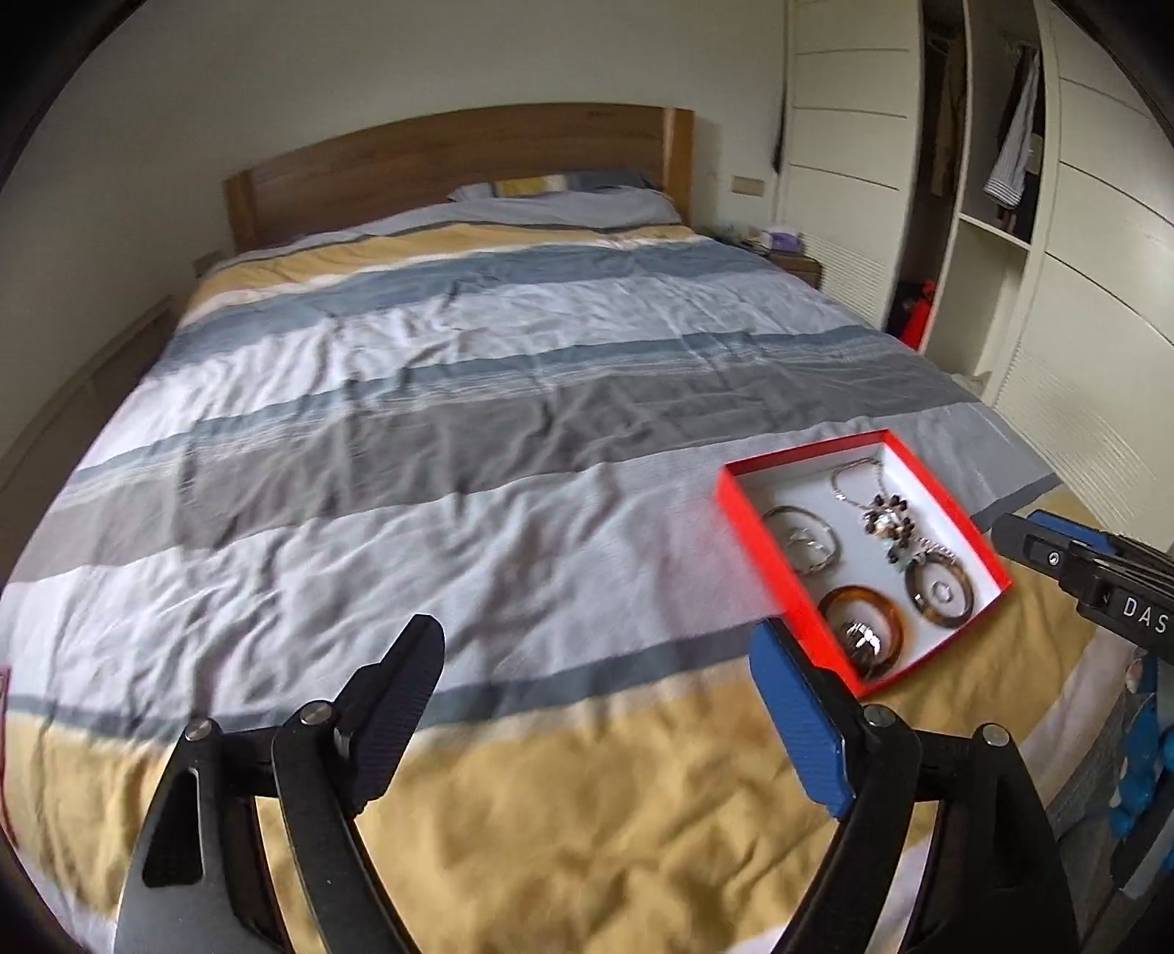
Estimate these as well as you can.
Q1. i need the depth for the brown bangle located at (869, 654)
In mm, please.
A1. approximately 258 mm

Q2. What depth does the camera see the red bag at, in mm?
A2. approximately 1285 mm

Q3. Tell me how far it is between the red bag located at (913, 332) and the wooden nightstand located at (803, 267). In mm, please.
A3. approximately 524 mm

